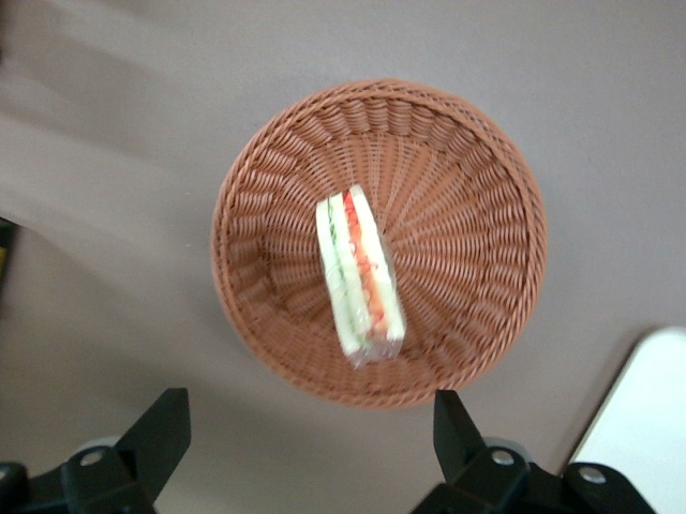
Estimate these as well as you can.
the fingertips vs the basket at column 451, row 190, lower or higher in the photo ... lower
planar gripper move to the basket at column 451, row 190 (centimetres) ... 11.2 to the right, 8.1 up
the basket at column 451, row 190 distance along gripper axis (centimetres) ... 23.9
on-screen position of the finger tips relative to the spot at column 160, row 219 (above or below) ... below
